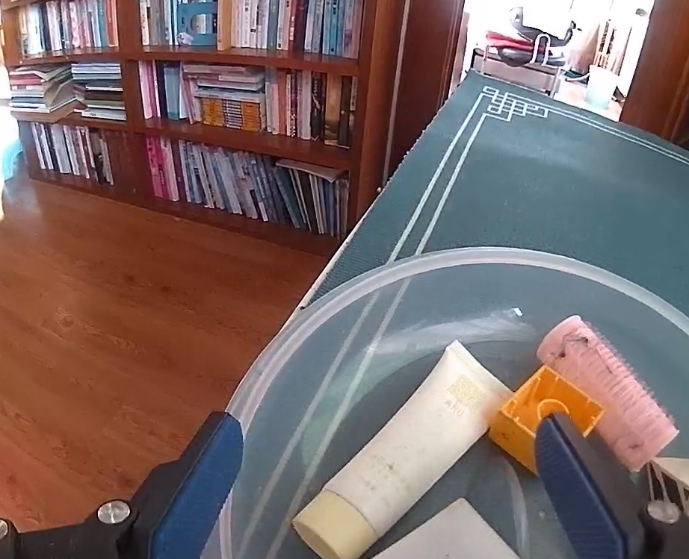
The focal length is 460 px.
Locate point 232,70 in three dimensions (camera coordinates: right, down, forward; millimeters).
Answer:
(-322, -583, 1167)

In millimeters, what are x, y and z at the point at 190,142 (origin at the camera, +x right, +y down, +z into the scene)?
(-492, -433, 1351)

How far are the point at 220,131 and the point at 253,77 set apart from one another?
7.94 inches

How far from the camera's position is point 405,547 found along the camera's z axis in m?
0.11

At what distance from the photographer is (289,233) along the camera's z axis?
141.0 cm

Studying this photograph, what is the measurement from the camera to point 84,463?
32.27 inches

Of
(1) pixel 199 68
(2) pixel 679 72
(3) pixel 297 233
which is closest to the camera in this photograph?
(2) pixel 679 72

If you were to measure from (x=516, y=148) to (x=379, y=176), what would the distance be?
97.5cm

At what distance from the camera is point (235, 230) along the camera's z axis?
1.46 metres

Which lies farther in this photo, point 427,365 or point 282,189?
point 282,189

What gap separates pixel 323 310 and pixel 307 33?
108.0 centimetres

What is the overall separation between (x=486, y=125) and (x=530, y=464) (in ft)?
1.05

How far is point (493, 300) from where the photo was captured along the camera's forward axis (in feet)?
0.65

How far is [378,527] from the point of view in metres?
0.12

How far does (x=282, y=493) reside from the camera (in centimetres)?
14.3

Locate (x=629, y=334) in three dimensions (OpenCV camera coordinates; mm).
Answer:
(130, 25, 180)

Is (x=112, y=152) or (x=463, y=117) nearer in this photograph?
(x=463, y=117)

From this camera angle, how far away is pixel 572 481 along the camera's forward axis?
83 millimetres

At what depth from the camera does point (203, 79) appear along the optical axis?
1.21 metres

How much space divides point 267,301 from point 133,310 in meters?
0.38

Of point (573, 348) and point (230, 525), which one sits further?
point (573, 348)

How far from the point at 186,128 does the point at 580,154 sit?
4.036 feet

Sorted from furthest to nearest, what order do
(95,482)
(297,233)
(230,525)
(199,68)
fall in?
(297,233)
(199,68)
(95,482)
(230,525)
